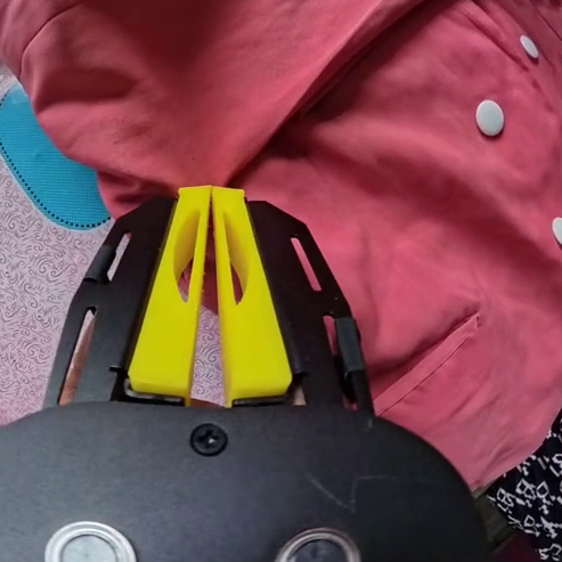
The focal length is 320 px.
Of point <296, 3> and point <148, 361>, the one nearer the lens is point <148, 361>.
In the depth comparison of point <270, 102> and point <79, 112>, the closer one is point <79, 112>.
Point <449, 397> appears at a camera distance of 9 inches.
